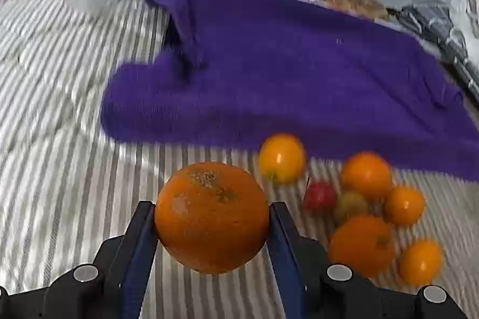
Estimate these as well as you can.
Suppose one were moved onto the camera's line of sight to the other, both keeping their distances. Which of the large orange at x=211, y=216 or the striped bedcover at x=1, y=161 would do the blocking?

The large orange

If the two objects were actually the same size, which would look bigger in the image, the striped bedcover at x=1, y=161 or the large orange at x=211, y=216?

The large orange

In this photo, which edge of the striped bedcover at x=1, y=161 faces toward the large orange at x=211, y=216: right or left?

Right

